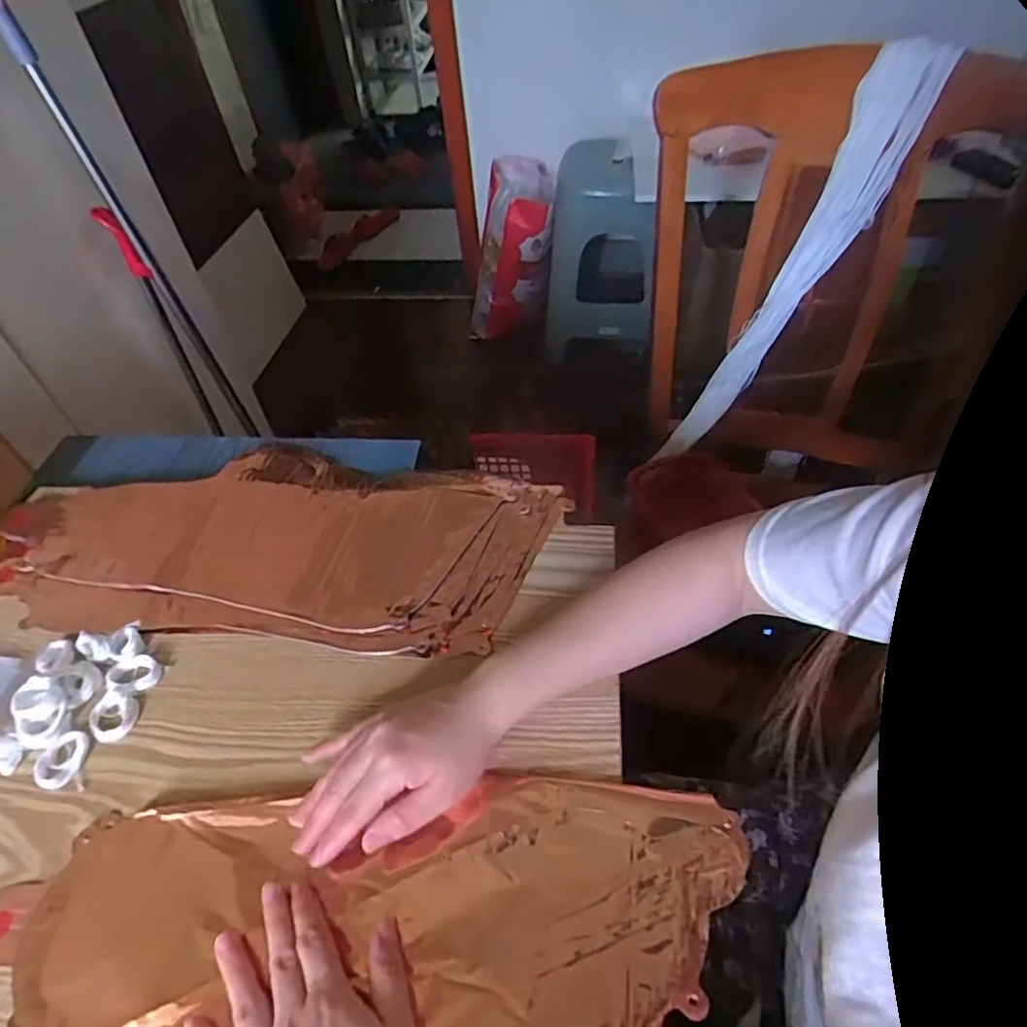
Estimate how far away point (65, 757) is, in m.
0.43
